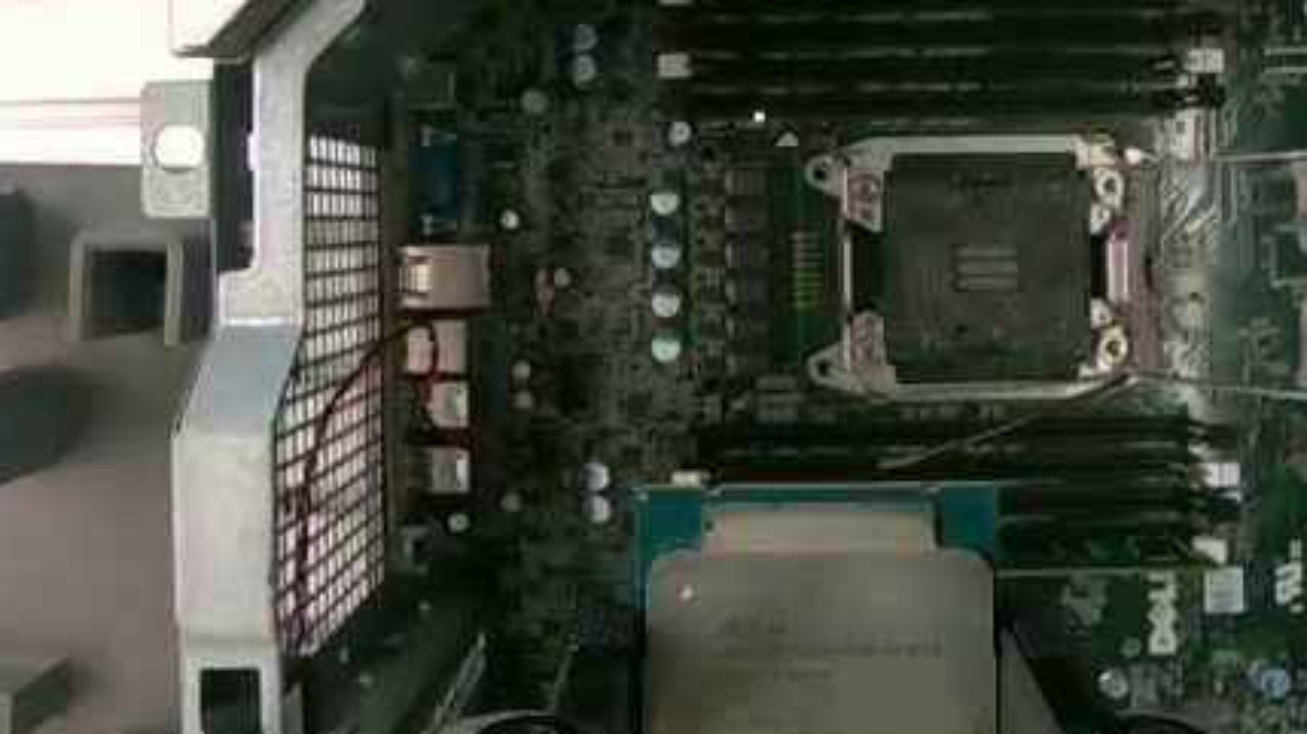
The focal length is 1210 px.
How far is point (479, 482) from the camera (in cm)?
34.4
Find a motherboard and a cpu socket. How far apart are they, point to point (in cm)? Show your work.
Motherboard: pixel (1098, 248), depth ≈ 34.7 cm
Cpu socket: pixel (988, 248), depth ≈ 34.9 cm
Offset in the image plane ≈ 3.1 cm
Depth offset = 34.9 - 34.7 = 0.2 cm
Straight-line distance = sqrt(offset in the image plane^2 + depth offset^2) = sqrt(3.1^2 + 0.2^2) = 3.1 cm
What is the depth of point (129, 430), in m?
0.358
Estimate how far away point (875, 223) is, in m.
0.348
